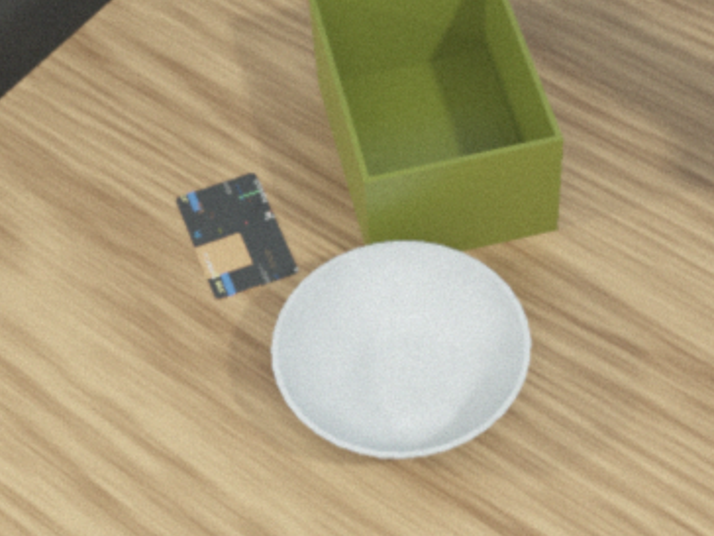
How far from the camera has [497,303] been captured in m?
0.935

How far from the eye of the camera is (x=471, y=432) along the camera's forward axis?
2.870ft

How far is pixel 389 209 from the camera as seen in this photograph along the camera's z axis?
3.116 ft

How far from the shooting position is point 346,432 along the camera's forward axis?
35.92 inches

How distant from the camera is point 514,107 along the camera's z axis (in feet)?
3.394

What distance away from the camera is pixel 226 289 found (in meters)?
0.992

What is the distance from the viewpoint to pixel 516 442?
0.919 meters

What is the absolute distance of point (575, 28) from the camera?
1.101 metres
